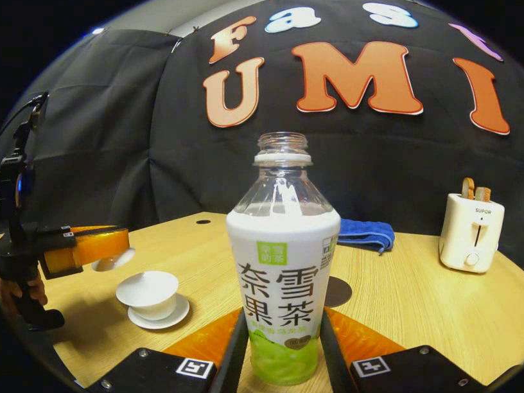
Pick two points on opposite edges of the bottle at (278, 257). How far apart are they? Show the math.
Actual size ~ 4.9 cm
Edges: (232, 250), (330, 265)
Apparent size = sqrt((330 - 232)**2 + (265 - 250)**2) = 99 px
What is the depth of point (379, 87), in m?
0.358
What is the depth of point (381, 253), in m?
0.393
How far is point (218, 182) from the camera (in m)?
0.679
